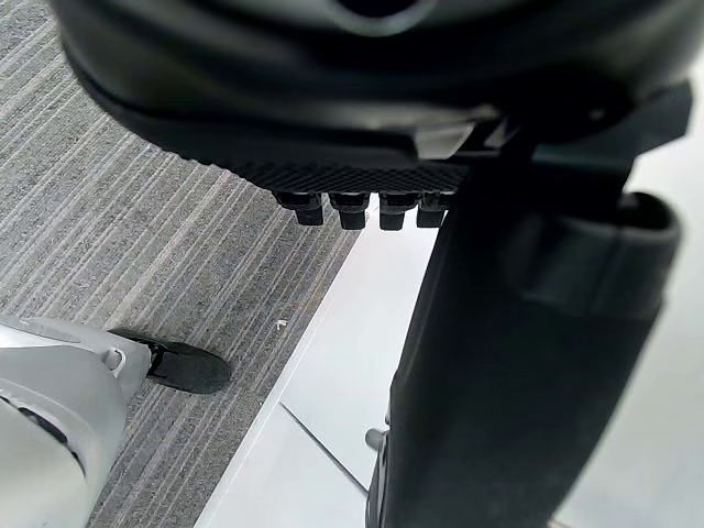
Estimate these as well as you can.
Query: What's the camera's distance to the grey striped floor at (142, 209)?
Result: 22.2 inches
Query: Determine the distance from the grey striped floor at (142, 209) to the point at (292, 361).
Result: 14.4 inches
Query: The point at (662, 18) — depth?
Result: 1.6 inches
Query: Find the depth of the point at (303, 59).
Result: 1.7 inches
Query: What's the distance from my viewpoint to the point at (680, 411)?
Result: 6.3 inches
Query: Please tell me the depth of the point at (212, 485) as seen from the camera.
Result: 21.6 inches
